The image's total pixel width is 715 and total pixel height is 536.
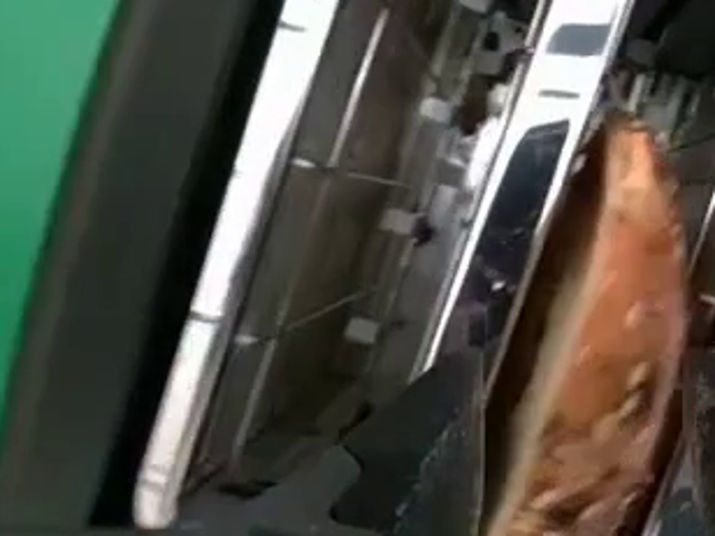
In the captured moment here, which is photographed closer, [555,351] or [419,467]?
[419,467]

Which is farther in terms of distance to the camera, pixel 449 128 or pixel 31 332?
pixel 449 128

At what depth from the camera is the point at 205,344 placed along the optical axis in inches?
5.10

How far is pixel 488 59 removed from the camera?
0.256 m

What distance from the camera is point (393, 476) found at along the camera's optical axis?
6.8 centimetres

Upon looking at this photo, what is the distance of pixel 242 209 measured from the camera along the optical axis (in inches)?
5.01

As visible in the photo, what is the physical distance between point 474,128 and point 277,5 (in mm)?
144

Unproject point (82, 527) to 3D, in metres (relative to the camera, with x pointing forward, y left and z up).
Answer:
(0.133, 0.043, -0.042)

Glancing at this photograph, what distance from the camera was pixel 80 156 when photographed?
0.439 ft

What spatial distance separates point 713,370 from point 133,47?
0.332 feet

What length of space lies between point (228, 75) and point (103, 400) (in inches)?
2.22

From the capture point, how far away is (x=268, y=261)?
13.7 centimetres

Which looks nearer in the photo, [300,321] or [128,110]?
[128,110]

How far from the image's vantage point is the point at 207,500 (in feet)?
0.454

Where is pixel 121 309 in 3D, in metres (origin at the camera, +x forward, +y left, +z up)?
(0.131, 0.037, -0.007)

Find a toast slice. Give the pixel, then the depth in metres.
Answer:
[593, 298], 0.106 metres

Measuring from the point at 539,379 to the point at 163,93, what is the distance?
2.95 inches

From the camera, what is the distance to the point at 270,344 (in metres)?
0.156
